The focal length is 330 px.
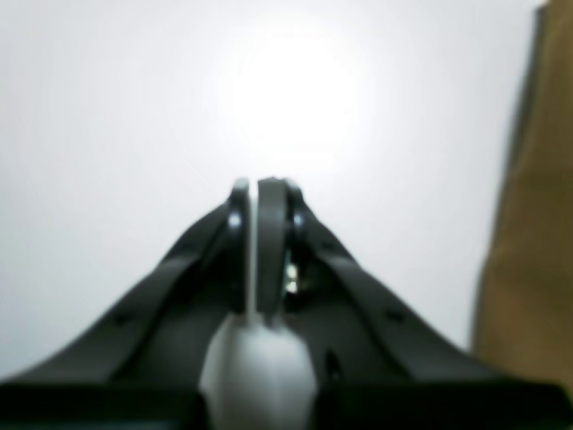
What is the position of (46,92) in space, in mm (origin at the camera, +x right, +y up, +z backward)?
(-106, 54, -134)

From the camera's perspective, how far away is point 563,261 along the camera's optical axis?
115mm

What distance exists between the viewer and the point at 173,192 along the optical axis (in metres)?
0.129

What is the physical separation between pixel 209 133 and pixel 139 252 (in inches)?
2.24

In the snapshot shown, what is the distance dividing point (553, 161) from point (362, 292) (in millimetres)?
94

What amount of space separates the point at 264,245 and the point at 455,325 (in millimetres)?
75

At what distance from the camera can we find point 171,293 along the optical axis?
68 millimetres

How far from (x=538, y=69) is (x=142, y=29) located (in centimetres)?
15.0

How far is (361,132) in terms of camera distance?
0.401 feet

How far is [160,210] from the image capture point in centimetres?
13.0

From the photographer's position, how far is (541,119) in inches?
4.65

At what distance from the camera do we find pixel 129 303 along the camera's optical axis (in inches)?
2.52

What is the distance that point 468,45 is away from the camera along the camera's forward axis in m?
0.119

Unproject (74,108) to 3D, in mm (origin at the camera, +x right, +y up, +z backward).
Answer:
(-91, 46, -133)

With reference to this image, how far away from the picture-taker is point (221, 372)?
12.8 centimetres

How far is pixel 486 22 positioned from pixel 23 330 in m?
0.222

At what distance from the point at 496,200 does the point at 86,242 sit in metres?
0.160

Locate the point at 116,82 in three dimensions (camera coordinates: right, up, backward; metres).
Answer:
(-0.072, 0.056, -0.132)
